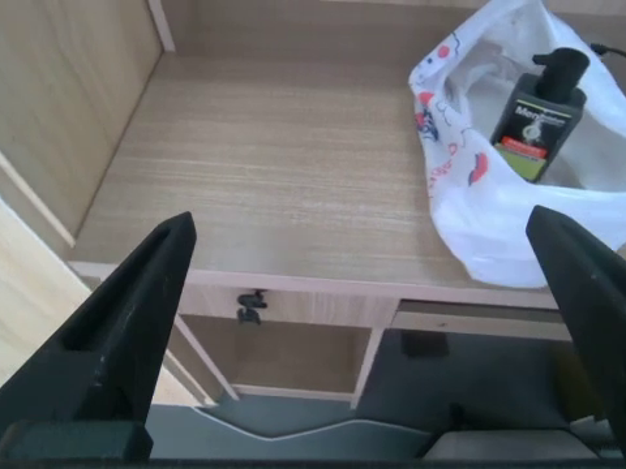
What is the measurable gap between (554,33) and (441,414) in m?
0.82

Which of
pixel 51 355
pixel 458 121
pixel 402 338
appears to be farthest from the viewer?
pixel 402 338

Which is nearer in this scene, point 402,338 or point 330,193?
point 330,193

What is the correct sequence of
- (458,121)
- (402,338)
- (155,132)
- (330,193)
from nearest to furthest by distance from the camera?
(458,121) < (330,193) < (155,132) < (402,338)

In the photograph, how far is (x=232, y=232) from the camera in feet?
1.33

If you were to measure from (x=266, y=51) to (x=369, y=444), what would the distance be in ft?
2.69

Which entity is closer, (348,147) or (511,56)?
(348,147)

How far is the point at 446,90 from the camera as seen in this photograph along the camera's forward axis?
0.51 m

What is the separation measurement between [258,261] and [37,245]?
19.5 centimetres

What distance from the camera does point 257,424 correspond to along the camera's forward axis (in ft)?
3.16

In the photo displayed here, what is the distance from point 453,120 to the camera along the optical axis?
0.38 m

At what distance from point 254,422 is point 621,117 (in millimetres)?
889

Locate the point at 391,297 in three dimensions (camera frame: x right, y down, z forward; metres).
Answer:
(0.073, 0.059, 0.394)

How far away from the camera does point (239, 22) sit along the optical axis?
0.60 metres

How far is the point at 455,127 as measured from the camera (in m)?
0.37

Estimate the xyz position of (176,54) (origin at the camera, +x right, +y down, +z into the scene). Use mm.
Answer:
(-176, -234, 560)

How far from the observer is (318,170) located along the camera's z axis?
1.474ft

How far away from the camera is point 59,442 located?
0.06m

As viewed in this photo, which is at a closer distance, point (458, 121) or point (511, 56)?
point (458, 121)

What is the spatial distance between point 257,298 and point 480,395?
0.80m

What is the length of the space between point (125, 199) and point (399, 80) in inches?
13.85

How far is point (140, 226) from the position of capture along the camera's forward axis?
0.41 meters

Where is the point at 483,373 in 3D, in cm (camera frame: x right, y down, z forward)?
(41.3, 33.7, 102.3)
